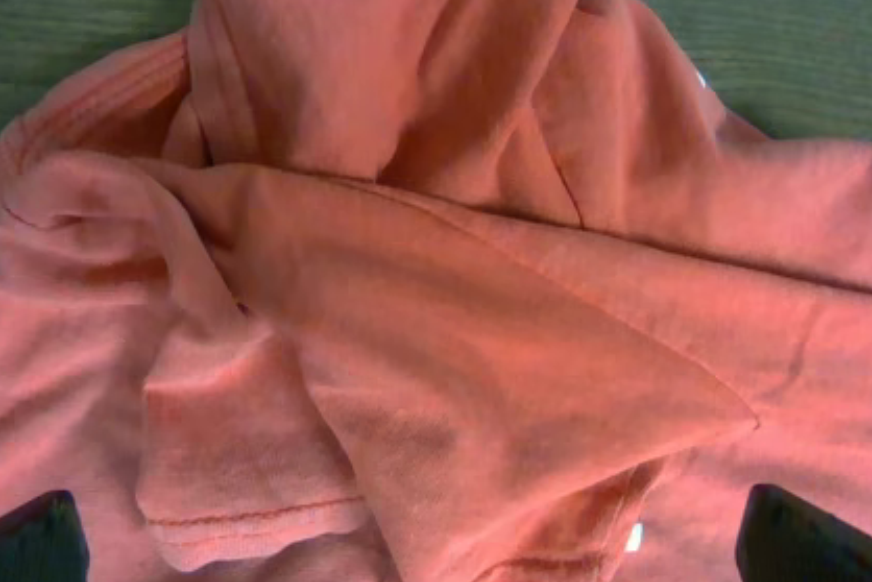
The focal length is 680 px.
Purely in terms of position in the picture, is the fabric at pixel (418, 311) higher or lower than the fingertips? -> Higher.
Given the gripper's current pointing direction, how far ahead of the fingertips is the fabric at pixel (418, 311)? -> Approx. 7 centimetres.
